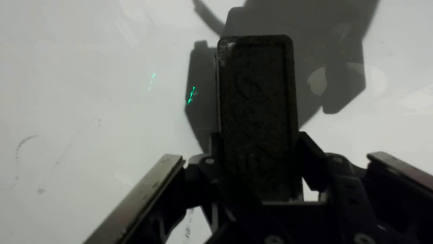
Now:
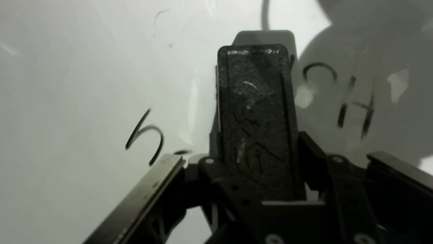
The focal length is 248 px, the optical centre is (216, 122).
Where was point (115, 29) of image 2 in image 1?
out of view
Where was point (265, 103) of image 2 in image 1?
moved
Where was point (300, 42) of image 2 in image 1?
hidden
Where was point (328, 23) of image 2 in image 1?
hidden
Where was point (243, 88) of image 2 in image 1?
moved
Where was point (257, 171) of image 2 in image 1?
moved
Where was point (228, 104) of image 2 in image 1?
moved
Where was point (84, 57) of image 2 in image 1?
out of view
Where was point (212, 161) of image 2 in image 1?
on the gripper
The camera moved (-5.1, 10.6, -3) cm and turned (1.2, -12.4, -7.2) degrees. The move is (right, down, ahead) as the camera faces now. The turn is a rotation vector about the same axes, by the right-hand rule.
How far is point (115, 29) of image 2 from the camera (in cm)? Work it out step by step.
Same point in image 1: out of view, so can't triangulate
Estimated depth ~ 24.2 cm
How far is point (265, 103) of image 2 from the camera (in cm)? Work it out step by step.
Same point in image 1: it moved, so can't triangulate
Estimated depth ~ 15.6 cm
